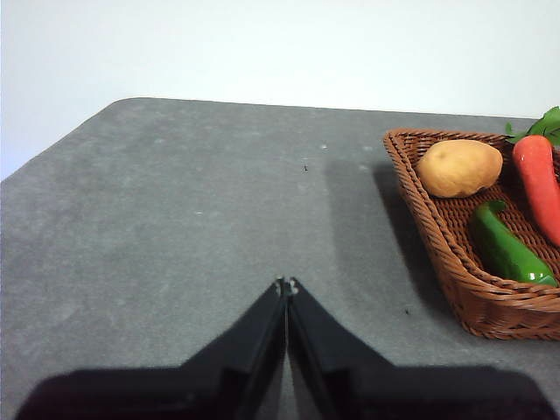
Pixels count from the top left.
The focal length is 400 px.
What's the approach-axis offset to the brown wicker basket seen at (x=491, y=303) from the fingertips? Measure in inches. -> About 3.6 in.
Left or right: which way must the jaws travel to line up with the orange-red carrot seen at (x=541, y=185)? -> Right.
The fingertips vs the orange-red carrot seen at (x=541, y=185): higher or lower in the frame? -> Lower.
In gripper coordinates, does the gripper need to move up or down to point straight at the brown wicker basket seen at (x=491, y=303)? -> Down.
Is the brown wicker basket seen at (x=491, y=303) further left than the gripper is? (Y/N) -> N.
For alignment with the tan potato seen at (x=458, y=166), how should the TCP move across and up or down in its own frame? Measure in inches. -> 6.9 in to the right; 1.1 in down.
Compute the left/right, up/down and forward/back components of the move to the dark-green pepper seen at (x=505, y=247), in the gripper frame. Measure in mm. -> 172 mm to the right; 65 mm down; 169 mm forward.
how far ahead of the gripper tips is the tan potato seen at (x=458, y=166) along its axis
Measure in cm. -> About 28.1 cm.
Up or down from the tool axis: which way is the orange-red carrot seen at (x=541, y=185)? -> Down.
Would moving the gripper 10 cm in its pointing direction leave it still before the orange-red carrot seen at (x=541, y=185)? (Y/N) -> Y.
